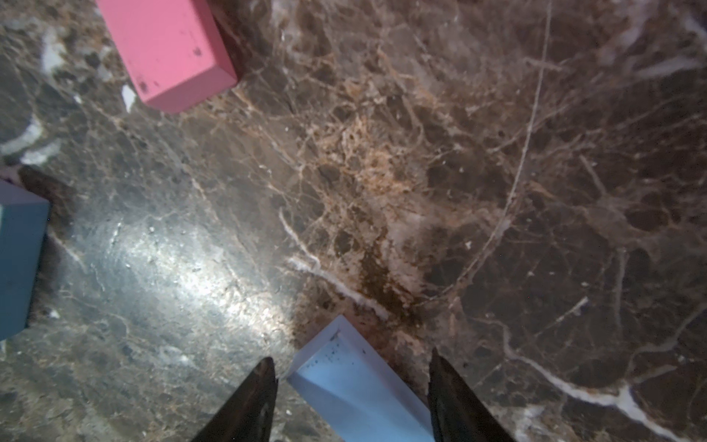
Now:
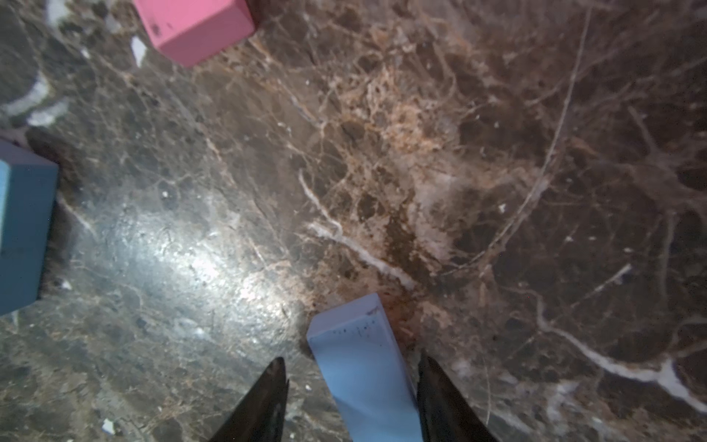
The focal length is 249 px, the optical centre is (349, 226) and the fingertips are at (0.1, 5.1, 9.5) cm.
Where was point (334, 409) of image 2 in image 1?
[313, 433]
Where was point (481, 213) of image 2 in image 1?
[449, 250]
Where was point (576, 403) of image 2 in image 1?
[542, 426]
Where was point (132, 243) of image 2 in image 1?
[119, 274]
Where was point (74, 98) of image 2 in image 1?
[66, 140]
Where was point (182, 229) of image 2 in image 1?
[168, 262]
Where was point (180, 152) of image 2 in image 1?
[167, 191]
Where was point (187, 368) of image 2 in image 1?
[172, 393]
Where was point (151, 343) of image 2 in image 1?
[137, 370]
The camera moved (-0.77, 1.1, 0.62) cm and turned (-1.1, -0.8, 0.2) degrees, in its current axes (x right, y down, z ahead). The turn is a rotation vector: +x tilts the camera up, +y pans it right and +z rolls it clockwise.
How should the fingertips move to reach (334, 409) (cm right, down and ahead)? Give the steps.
Same point in image 1: (313, 433)
Lens distortion: small
Without the rotation = (313, 433) rotated by (1.1, 0.8, -0.2) degrees = (318, 425)
Parallax in x = 318 - 334 = -16 px
Pixels from centre = 318 - 349 = -31 px
Depth = (focal length * move right - pixels from centre * move ahead) / parallax = (249 * (-0.77) - (-31) * 0.62) / (-16) = (-191.73 - (-19.22)) / (-16) = -172.51 / (-16) = 10.8 cm
Right of the camera ~ -0.7 cm
Down from the camera ~ 7.4 cm
Offset = (right, down, depth) - fingertips = (-0.7, 7.4, 10.8) - (0.1, 5.1, 9.5) = (-0.8, 2.3, 1.3) cm
Between the fingers? no
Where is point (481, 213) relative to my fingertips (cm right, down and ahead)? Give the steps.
Same point in image 1: (449, 250)
Lens distortion: small, but non-square pixels can throw off triangulation
Depth by eye ~ 9.2 cm
Right of the camera = (x - centre x) * depth / focal length = (481 - 349) * 9.2 / 249 = 4.9 cm
Down from the camera = (y - centre y) * depth / focal length = (213 - 226) * 9.2 / 249 = -0.5 cm
Offset = (right, down, depth) - fingertips = (4.9, -0.5, 9.2) - (0.1, 5.1, 9.5) = (4.8, -5.6, -0.3) cm
Between the fingers? no
